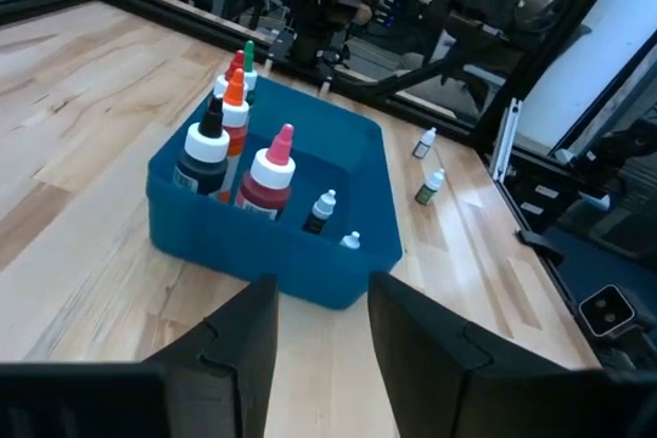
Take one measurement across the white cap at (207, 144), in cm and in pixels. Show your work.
Real span: about 2.6 cm
Opposite edges: (186, 138), (226, 150)
Span in the image = sqrt((226 - 186)^2 + (150 - 138)^2) = 42 px
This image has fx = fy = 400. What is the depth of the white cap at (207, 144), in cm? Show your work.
Depth = focal length * real span / span in the image = 400 * 2.6 / 42 = 24.8 cm
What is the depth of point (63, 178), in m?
0.321
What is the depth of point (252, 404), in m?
0.072
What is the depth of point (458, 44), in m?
0.561
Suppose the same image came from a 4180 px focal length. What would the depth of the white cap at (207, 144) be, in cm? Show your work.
Depth = focal length * real span / span in the image = 4180 * 2.6 / 42 = 258.8 cm
